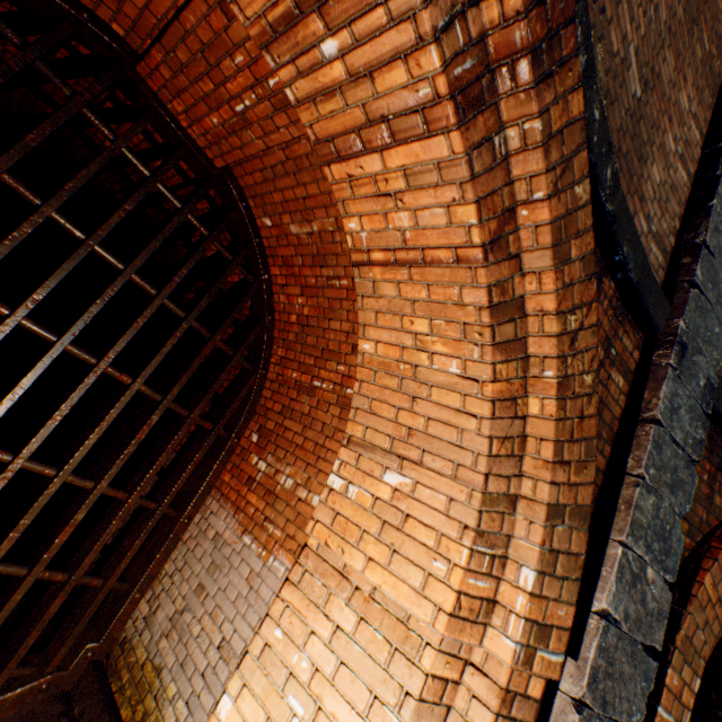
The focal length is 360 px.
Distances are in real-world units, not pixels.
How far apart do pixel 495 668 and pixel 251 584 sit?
1.99 meters

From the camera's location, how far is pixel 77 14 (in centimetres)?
237

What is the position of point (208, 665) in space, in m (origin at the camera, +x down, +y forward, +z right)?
(2.25, 2.67, -1.13)

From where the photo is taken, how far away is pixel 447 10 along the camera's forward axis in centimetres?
110

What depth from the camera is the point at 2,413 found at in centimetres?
248

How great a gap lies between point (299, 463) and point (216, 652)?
1468mm

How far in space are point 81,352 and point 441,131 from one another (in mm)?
2972

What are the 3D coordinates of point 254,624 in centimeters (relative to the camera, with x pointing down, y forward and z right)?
(194, 266, -78)

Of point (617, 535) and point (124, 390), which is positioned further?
point (124, 390)

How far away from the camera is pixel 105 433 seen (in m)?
5.64

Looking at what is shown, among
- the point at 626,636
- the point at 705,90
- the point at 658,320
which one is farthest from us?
the point at 705,90

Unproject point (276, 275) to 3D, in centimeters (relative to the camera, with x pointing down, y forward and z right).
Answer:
(-87, 368, -86)

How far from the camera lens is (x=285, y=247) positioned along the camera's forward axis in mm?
3408

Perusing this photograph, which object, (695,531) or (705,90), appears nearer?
(695,531)

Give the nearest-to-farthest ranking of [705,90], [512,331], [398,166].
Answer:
[398,166] < [512,331] < [705,90]

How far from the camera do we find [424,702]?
1.47 meters

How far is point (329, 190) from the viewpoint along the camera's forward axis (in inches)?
106

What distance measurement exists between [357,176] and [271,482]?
8.81ft

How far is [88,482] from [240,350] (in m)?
1.67

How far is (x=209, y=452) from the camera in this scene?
3.82 meters

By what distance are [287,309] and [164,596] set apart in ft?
9.38

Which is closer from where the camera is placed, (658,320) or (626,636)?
(626,636)

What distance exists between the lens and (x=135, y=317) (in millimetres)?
3027
